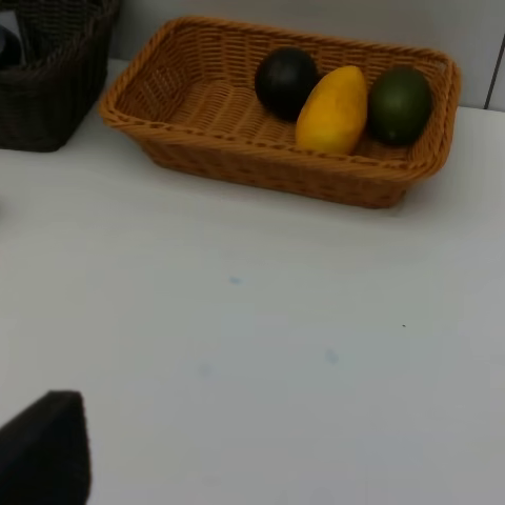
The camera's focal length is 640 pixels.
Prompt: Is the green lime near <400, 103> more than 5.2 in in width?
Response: Nope

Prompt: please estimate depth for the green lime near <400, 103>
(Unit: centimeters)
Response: 57.5 cm

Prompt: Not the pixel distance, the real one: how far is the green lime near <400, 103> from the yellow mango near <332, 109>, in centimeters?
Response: 6.6 cm

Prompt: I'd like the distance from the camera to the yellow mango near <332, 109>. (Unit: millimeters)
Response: 553 mm

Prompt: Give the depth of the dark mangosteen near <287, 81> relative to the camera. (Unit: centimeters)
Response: 59.9 cm

